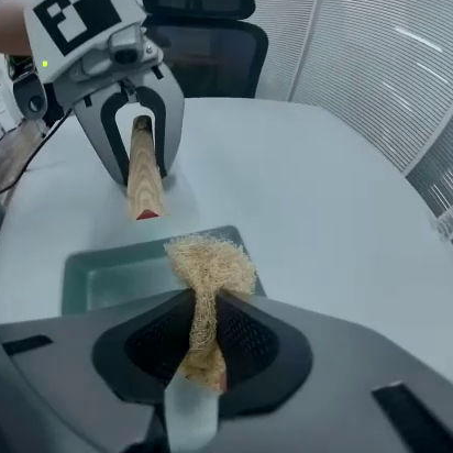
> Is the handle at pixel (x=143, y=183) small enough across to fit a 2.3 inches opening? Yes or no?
yes
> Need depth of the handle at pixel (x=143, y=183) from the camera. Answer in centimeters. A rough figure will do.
Maybe 16 centimeters.
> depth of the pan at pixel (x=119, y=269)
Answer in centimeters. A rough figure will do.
15 centimeters, roughly.
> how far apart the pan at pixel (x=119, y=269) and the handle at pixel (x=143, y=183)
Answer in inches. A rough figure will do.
It comes to 4 inches.
